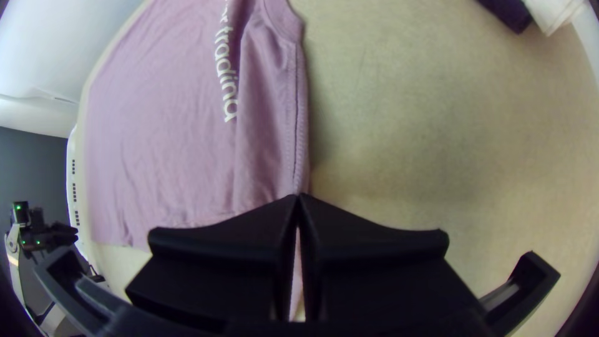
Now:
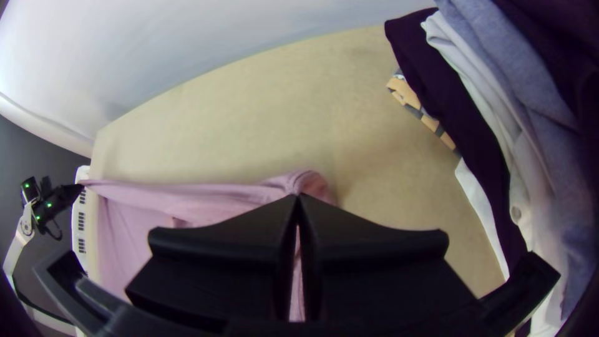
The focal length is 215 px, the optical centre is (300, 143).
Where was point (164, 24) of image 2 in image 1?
out of view
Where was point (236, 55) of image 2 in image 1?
out of view
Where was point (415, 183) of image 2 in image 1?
out of view
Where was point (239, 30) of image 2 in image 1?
out of view
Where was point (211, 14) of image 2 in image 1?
out of view
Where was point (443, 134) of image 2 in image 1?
out of view
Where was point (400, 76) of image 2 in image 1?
out of view
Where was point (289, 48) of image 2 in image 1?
out of view
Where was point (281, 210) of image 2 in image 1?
on the gripper
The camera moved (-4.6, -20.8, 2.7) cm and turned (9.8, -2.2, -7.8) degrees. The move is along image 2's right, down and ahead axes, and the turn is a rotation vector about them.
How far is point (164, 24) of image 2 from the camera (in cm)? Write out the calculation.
Same point in image 1: out of view, so can't triangulate
Depth by eye ≈ 28.4 cm
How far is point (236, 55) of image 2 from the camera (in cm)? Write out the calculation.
Same point in image 1: out of view, so can't triangulate
Depth by eye ≈ 37.8 cm
